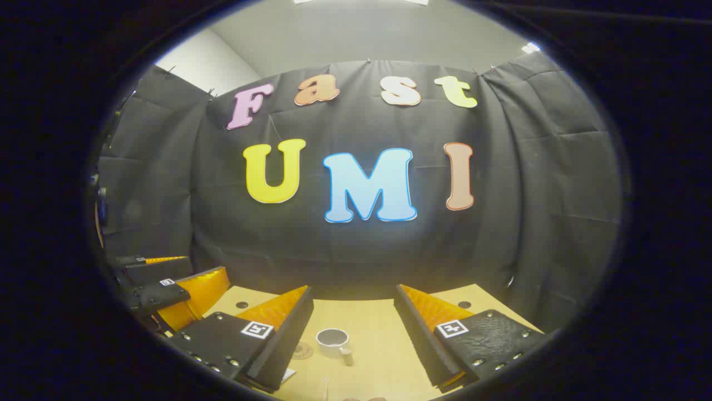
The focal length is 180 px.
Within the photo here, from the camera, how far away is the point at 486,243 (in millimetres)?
644

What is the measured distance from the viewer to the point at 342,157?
2.244 ft

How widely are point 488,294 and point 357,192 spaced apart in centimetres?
72.0

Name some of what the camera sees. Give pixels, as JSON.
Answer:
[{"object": "cup", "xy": [332, 341]}]

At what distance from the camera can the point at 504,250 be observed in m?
0.64

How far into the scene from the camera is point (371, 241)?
0.67 meters

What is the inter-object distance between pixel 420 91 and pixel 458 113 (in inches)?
9.16

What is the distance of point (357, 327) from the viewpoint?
44.8 cm

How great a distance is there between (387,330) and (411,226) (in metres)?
0.44

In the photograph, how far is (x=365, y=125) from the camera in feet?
2.28

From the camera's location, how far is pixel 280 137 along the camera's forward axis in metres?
0.72

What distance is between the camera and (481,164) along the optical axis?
65.4 centimetres

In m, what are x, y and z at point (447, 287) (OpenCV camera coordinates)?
(0.407, 0.418, 0.653)

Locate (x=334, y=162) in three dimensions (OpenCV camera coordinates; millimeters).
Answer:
(-88, -189, 685)

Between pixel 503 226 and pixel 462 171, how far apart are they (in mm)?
374
